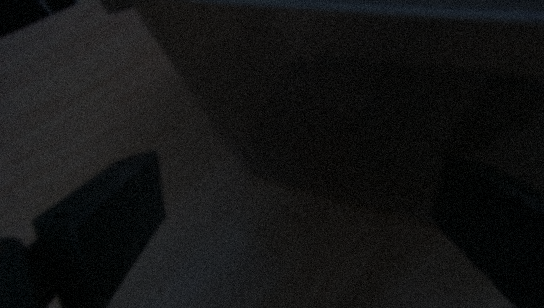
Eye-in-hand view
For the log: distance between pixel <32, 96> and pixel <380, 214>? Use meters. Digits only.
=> 0.324
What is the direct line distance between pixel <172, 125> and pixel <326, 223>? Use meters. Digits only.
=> 0.137
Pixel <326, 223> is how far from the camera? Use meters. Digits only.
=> 0.152
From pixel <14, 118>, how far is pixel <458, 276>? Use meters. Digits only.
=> 0.353
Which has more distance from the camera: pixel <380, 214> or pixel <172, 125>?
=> pixel <172, 125>
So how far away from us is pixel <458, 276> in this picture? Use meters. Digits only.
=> 0.128
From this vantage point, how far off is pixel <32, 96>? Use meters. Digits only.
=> 0.266
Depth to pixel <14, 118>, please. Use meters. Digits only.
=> 0.250
